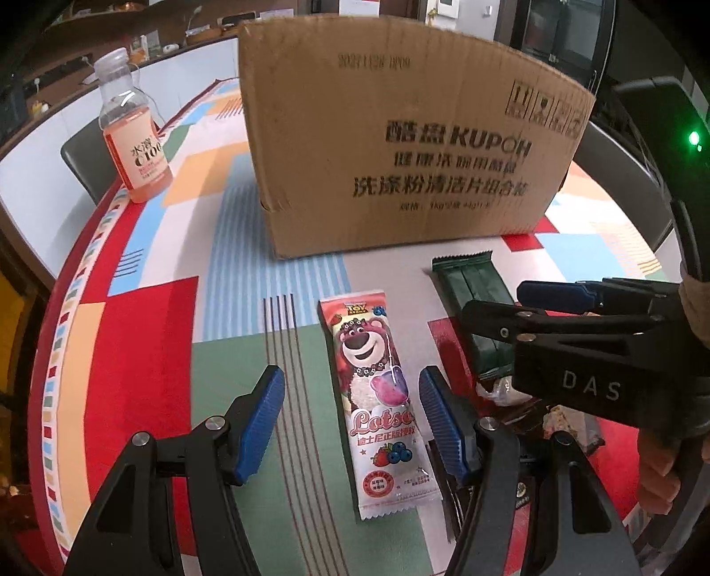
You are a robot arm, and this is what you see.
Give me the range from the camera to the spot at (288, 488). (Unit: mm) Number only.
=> 109
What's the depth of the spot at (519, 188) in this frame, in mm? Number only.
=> 160
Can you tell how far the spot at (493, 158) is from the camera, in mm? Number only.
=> 136
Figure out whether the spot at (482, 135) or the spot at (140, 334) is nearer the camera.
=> spot at (482, 135)
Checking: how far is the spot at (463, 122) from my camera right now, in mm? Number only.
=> 114
